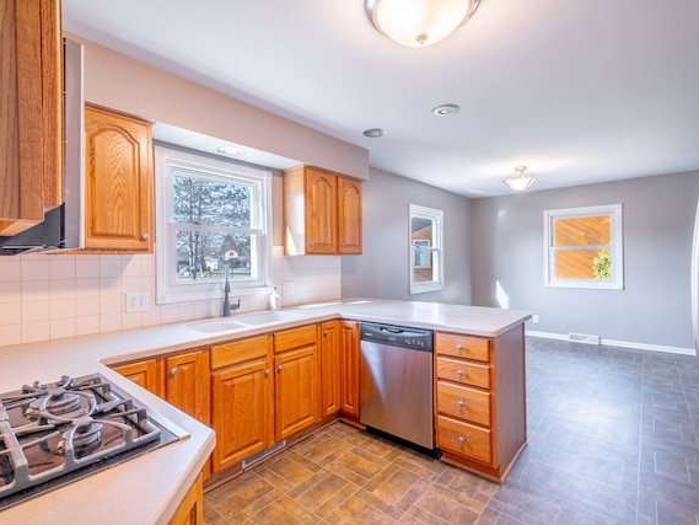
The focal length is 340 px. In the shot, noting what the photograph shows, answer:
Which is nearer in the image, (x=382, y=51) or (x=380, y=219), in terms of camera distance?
(x=382, y=51)

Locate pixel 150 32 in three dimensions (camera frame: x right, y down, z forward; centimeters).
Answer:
(-95, -110, 169)

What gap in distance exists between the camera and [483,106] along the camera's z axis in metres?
2.43

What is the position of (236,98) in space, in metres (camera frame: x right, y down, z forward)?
(-0.75, -1.09, 2.33)

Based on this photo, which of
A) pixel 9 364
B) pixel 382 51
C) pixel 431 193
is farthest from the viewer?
pixel 431 193

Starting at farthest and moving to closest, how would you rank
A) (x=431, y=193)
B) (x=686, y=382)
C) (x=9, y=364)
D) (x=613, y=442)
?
(x=431, y=193) > (x=686, y=382) > (x=613, y=442) > (x=9, y=364)

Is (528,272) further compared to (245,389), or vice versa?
(528,272)

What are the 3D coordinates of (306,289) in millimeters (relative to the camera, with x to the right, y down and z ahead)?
(-397, 254, 3241)

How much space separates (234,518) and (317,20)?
2.46 m

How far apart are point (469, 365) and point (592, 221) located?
4.35 meters

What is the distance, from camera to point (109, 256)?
2100 mm

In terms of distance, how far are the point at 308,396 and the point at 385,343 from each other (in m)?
0.66

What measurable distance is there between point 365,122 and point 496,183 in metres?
2.95

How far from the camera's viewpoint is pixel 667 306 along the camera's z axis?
173 inches

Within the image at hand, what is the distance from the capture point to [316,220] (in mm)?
2923

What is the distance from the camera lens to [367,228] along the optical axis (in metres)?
4.01

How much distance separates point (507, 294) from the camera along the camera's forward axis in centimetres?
577

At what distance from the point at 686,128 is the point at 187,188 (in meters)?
4.07

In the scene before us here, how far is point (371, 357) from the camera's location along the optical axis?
8.17ft

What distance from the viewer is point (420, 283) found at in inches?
193

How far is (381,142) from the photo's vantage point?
10.4 feet

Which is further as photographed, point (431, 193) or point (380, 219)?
point (431, 193)

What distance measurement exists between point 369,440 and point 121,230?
2083 millimetres
